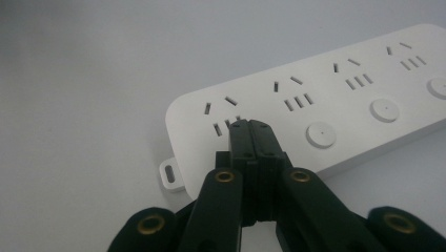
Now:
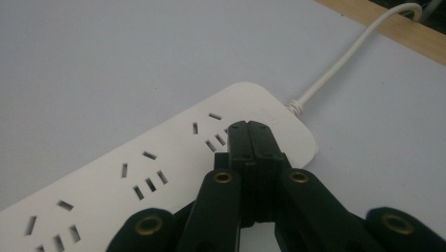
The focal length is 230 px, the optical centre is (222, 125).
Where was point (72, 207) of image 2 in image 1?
[301, 82]
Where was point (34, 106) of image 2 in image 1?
[222, 23]
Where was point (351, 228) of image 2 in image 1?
on the gripper
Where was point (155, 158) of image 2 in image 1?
[357, 65]
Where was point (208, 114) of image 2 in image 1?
[399, 43]
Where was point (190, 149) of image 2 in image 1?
[388, 65]
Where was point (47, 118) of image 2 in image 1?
[234, 33]
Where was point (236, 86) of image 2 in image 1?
[421, 27]
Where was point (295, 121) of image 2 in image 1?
out of view
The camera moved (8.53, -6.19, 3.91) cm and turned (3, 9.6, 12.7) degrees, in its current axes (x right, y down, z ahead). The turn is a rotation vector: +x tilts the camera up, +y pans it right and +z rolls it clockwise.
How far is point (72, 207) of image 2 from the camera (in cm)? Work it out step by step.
Same point in image 1: (301, 82)
Lens distortion: small
Corrected for the turn = (301, 82) rotated by (-3, -9.6, -12.7) degrees = (250, 84)
Parallax in x = 250 - 72 = 178 px
Pixels from centre = 250 - 222 = 28 px
Depth = (focal length · move right - pixels from centre · move ahead) / parallax = (230 · 8.53 - 28 · 3.91) / 178 = (1961.9 - 109.48) / 178 = 1852.42 / 178 = 10.4 cm
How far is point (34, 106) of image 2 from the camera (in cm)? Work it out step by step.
Same point in image 1: (222, 23)
Lens distortion: small
Corrected for the turn = (222, 23) rotated by (-3, -9.6, -12.7) degrees = (163, 42)
Parallax in x = 163 - 34 = 129 px
Pixels from centre = 163 - 222 = -59 px
Depth = (focal length · move right - pixels from centre · move ahead) / parallax = (230 · 8.53 - (-59) · 3.91) / 129 = (1961.9 - (-230.69)) / 129 = 2192.59 / 129 = 17.0 cm
